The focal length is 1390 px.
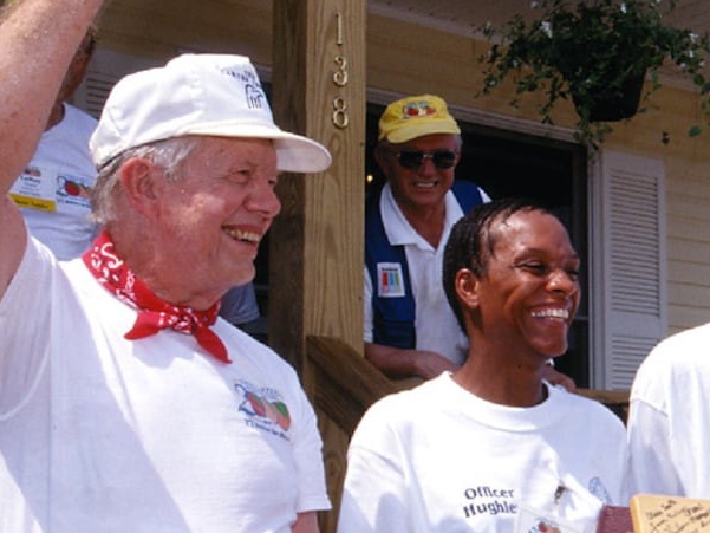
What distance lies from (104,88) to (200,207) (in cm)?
455

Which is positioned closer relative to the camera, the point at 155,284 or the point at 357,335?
the point at 155,284

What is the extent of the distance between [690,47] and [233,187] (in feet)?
15.1

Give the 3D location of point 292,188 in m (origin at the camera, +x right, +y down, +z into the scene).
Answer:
(-0.19, -0.23, 4.29)

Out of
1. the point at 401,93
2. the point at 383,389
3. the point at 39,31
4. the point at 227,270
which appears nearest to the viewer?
the point at 39,31

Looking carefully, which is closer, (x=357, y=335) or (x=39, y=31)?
(x=39, y=31)

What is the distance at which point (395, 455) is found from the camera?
239cm

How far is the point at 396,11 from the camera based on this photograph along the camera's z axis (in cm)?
740

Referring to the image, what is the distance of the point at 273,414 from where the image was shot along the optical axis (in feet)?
6.84

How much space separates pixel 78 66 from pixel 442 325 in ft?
4.81

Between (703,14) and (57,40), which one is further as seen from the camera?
(703,14)

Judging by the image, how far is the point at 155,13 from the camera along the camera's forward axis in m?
6.61

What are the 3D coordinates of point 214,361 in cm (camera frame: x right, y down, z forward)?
(-20, 14, 205)

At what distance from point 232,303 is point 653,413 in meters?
1.86

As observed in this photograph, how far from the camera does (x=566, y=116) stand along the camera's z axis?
805cm

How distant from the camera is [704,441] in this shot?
2501 millimetres

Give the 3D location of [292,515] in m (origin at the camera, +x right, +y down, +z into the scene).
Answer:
(-0.09, 0.37, 2.07)

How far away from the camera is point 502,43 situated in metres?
7.66

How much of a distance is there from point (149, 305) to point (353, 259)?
2.31m

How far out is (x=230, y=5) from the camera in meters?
6.83

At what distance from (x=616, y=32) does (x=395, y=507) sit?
424cm

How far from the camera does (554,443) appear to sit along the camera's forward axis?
246 centimetres

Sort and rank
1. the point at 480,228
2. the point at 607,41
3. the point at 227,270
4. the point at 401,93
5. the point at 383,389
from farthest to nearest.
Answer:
the point at 401,93, the point at 607,41, the point at 383,389, the point at 480,228, the point at 227,270
